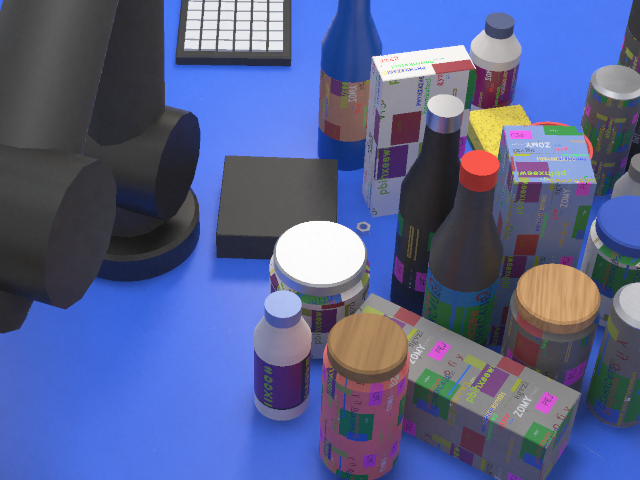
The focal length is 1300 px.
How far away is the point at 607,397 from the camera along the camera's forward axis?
1.10 m

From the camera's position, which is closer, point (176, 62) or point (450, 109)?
point (450, 109)

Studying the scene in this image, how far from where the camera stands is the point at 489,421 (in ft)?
3.41

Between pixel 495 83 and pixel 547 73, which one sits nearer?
pixel 495 83

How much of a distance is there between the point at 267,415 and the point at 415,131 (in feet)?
1.01

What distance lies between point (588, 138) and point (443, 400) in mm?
365

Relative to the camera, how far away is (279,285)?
1124mm

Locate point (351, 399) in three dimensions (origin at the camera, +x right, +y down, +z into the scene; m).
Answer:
(0.024, 0.122, 0.998)

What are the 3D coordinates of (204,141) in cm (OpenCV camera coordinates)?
(-12.2, -10.4, 137.7)

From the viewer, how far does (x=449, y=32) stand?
5.019 feet

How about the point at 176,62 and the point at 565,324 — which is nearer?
the point at 565,324

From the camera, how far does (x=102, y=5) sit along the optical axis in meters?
0.91

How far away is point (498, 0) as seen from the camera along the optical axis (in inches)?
62.20

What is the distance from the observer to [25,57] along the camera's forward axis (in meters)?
0.87

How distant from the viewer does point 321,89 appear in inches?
51.21

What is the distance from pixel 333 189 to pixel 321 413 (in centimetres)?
29.9

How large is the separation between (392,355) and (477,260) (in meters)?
0.12
